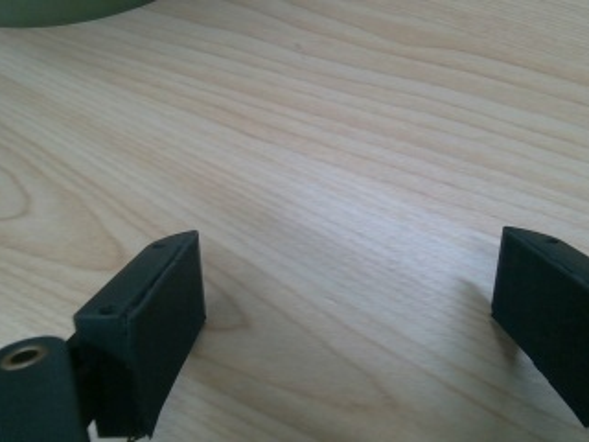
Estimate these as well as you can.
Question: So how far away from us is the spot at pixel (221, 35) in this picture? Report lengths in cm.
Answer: Somewhere near 16.1 centimeters.

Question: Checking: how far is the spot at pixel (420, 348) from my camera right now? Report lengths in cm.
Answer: The depth is 9.6 centimeters.

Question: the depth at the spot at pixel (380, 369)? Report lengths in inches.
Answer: Maybe 3.7 inches.

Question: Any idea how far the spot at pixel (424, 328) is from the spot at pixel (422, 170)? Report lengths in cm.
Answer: Estimated: 5.0 centimeters.

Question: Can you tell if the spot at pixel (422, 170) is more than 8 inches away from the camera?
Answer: nope

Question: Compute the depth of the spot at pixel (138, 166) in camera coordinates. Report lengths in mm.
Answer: Somewhere near 129 millimeters.

